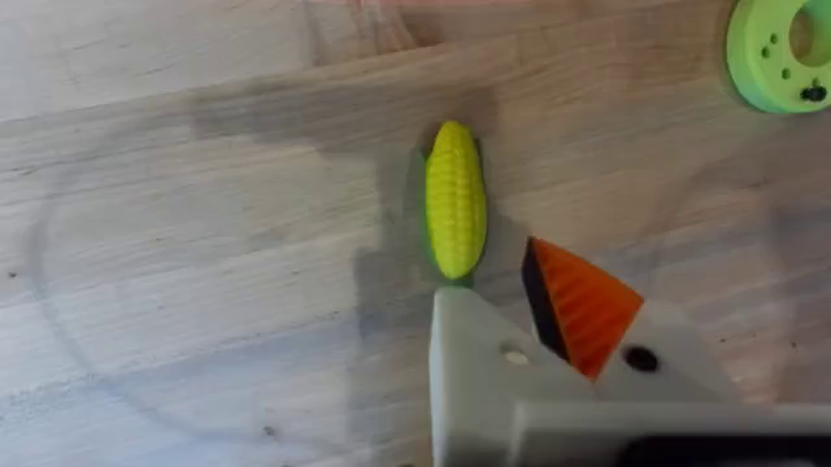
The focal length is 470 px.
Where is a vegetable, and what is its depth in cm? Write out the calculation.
Position in the image: (456, 196)
Opposite edges: (425, 201), (487, 201)
Apparent size = 487 - 425 = 62 px
True size ≈ 3.4 cm
Distance from the camera = focal length * true size / apparent size = 470 * 3.4 / 62 = 25.8 cm
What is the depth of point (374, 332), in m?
0.29
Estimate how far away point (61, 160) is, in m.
0.24
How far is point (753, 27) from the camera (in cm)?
27.1
